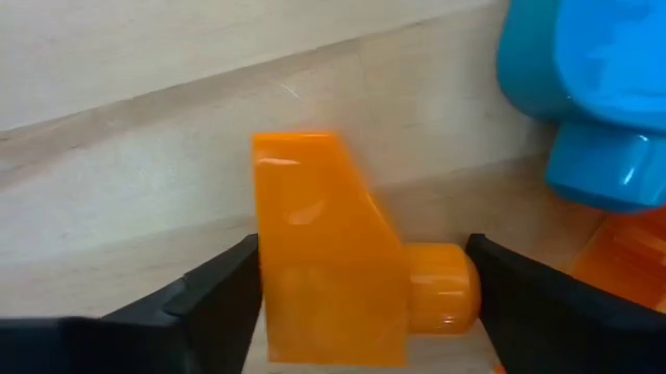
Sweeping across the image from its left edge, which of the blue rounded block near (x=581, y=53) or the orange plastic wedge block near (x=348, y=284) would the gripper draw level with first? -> the orange plastic wedge block
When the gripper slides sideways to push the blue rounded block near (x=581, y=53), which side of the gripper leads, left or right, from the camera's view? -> right
